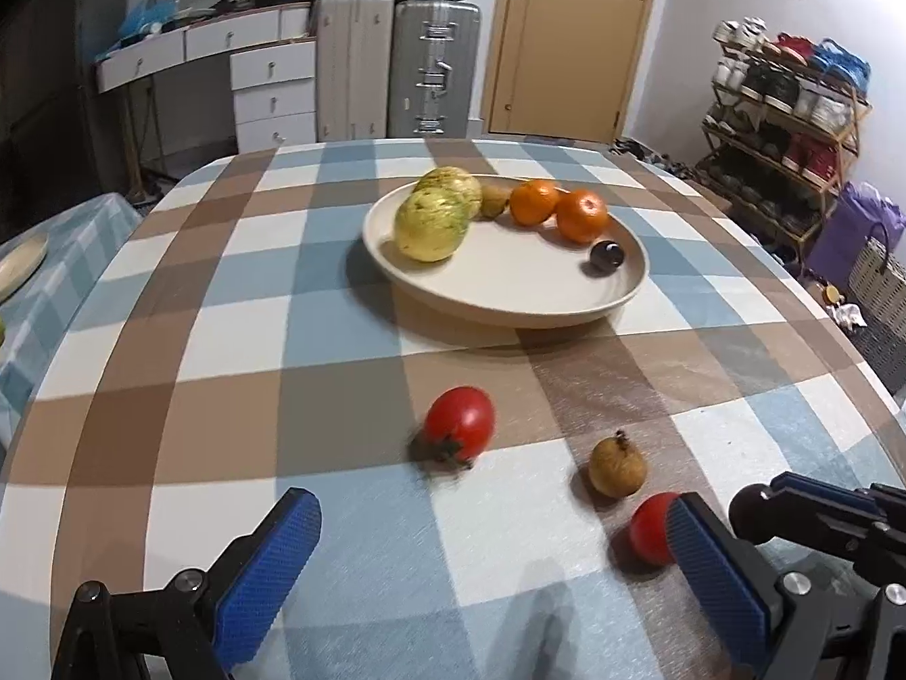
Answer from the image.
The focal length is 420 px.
true width of the brown fruit at pixel (618, 465) = 2.4 centimetres
farther from camera (the brown fruit at pixel (618, 465) vs the cream plate at pixel (509, 276)) = the cream plate
